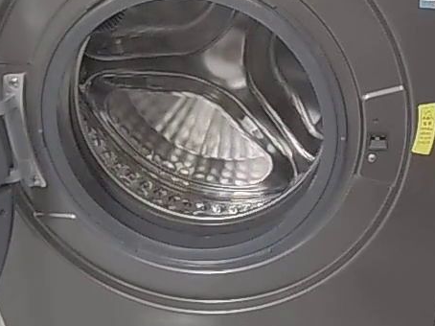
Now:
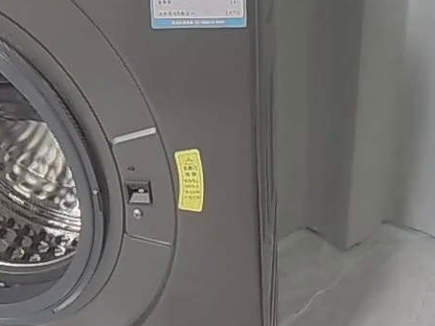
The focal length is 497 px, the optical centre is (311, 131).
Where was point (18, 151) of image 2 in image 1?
[173, 122]
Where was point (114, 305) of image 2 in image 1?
[329, 241]
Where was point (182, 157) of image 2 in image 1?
[423, 110]
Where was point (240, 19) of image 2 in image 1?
out of view
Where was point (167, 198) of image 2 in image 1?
[401, 144]
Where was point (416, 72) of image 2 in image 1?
out of view
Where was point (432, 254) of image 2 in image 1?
out of view
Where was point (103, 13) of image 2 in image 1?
out of view
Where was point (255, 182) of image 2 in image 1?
out of view
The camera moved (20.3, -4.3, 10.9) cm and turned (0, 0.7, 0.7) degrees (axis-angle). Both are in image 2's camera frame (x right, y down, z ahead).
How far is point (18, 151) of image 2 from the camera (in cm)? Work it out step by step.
Same point in image 1: (173, 122)
Lens distortion: too large to triangulate
Depth ≈ 67.5 cm
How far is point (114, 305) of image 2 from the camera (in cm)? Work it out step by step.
Same point in image 1: (329, 241)
Lens distortion: too large to triangulate
Depth ≈ 44.1 cm
